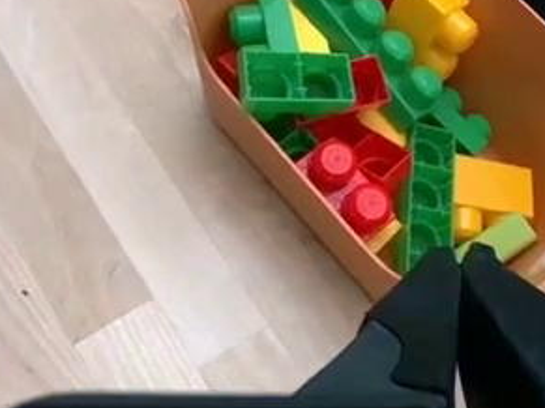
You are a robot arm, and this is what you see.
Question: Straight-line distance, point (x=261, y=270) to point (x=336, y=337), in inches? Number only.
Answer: 2.5

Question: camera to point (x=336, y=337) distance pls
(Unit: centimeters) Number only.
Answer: 38.7

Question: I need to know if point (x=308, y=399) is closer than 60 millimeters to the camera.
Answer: Yep

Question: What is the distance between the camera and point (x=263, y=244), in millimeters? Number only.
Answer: 408

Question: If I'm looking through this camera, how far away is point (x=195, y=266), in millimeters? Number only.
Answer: 397

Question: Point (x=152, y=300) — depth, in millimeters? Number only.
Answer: 386

